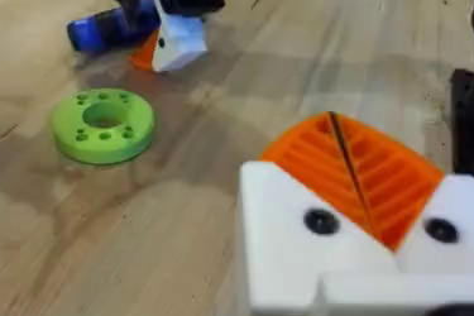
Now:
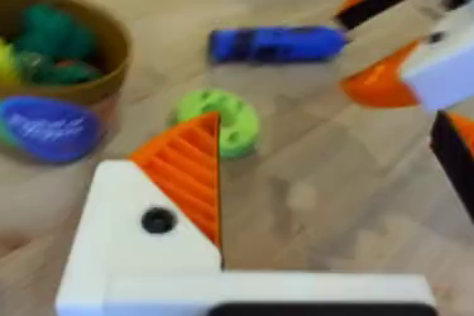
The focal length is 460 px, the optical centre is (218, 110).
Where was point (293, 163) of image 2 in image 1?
[203, 136]
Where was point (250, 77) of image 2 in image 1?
[128, 64]
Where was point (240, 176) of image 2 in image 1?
[151, 171]
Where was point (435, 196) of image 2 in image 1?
[351, 115]
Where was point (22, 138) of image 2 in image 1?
out of view
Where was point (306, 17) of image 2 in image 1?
out of view
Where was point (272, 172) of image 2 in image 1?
[184, 154]
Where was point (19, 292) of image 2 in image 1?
out of view
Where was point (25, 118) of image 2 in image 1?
out of view
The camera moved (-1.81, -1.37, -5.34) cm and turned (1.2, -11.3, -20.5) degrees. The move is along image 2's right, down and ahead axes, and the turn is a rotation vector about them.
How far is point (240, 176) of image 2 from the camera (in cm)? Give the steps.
Match in image 1: (151, 171)
Lens distortion: small
With the camera's turn undone = (151, 171) rotated by (-1.2, 11.3, 20.5) degrees = (222, 169)
Parallax in x = 222 - 240 = -18 px
Pixels from centre = 222 - 218 = 4 px
Depth = (focal length * move right - pixels from centre * move ahead) / parallax = (460 * (-1.81) - 4 * (-5.34)) / (-18) = (-832.6 - (-21.36)) / (-18) = -811.24 / (-18) = 45.1 cm
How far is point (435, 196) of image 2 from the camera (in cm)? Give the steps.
Match in image 1: (351, 115)
Lens distortion: small
With the camera's turn undone = (351, 115) rotated by (-1.2, 11.3, 20.5) degrees = (442, 192)
Parallax in x = 442 - 435 = 7 px, too small to triangulate
Depth by eye ≈ 50.2 cm
